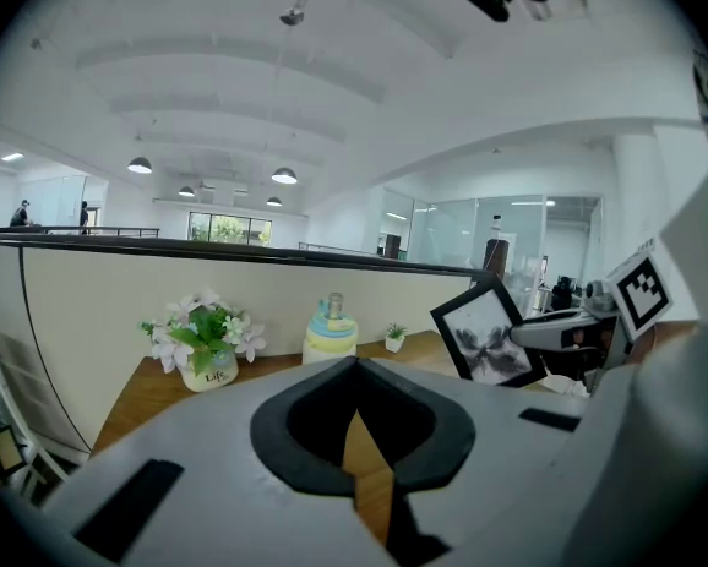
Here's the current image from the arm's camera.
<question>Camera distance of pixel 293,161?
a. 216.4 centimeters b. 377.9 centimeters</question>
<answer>b.</answer>
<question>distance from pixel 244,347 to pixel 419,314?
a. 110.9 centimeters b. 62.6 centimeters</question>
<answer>b.</answer>
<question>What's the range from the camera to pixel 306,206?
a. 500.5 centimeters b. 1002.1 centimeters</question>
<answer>a.</answer>
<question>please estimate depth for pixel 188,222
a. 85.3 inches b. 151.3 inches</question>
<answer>b.</answer>
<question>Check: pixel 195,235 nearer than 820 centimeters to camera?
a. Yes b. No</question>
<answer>a.</answer>
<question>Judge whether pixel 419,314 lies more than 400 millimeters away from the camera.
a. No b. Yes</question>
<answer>b.</answer>
